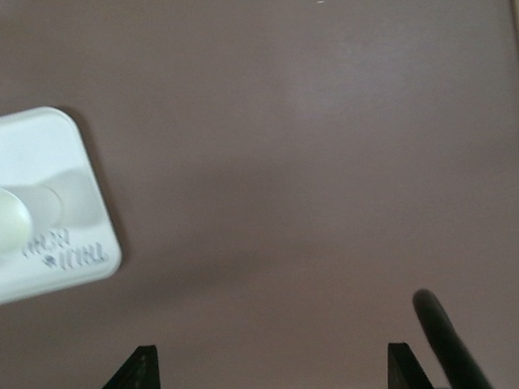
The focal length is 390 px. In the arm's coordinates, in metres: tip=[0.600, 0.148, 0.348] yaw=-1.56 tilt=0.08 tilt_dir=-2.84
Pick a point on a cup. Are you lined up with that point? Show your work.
Cup: pixel (10, 215)
Where the gripper would land: (280, 201)
Error right in the picture ≈ -0.300 m
Error up in the picture ≈ 0.003 m
Picture right, in the arm's axes = (cos(yaw), sin(yaw)) = (cos(-1.56), sin(-1.56)) = (0.011, -1.000)
Picture up, in the arm's axes = (-sin(yaw), cos(yaw)) = (1.000, 0.011)
Move = error right × picture right + error up × picture up = -0.300 × (0.011, -1.000) + 0.003 × (1.000, 0.011) = (0.000, 0.300) m
New position = tip + move = (0.600, 0.148) + (0.000, 0.300) = (0.600, 0.448) m
Length of the move = √(0.000² + 0.300²) = 0.300 m
Lined up (within 0.02 m)? 0.300 ≥ 0.02, so no
